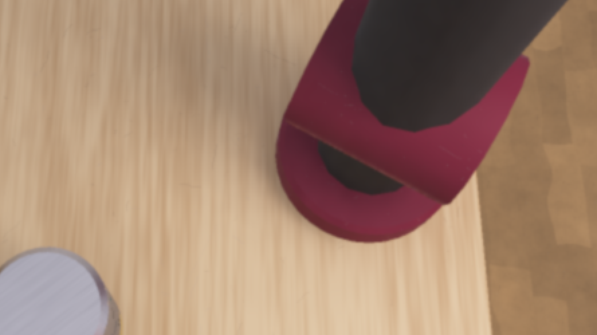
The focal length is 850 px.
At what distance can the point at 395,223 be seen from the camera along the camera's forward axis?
592mm

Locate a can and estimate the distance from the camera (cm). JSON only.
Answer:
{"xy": [51, 318], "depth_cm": 47.3}

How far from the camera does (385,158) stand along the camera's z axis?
49.1 centimetres

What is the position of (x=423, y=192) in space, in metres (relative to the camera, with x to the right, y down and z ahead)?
(0.072, 0.014, 0.509)

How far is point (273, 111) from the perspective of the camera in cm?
64.3

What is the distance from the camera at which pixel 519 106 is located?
1.361 m

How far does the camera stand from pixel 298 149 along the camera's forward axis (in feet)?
1.967

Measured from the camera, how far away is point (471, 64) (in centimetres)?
38.4

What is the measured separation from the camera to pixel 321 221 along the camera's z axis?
59.9cm

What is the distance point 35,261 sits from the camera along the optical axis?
18.94 inches
